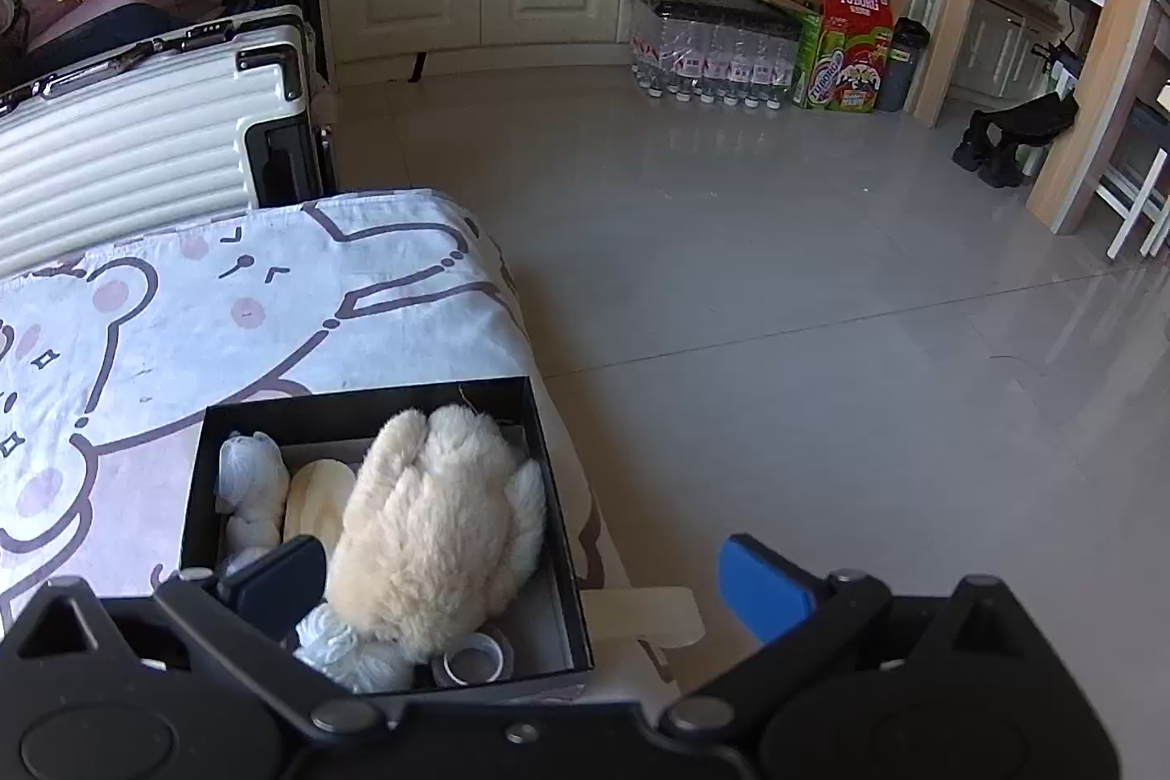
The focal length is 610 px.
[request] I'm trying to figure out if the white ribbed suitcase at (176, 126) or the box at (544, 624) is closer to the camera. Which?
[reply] box
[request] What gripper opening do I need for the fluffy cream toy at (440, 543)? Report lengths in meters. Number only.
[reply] 0.101
